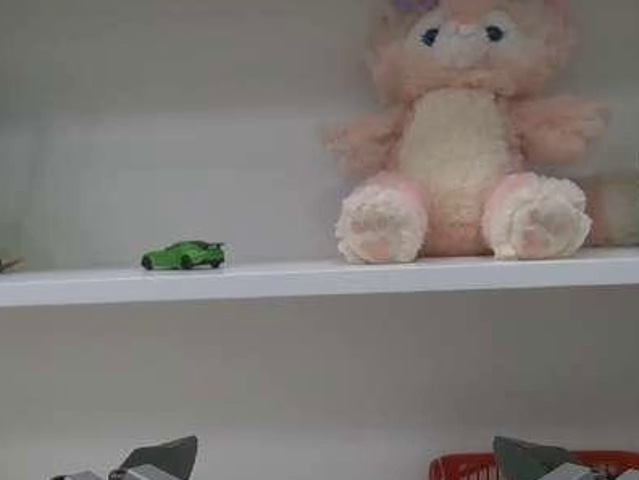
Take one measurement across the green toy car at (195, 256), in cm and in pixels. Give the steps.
True size ~ 7.7 cm
Edge pixels: (142, 256), (225, 256)
Apparent size = 225 - 142 = 83 px
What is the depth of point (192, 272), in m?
0.502
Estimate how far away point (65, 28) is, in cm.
68.9
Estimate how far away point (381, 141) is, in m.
0.585
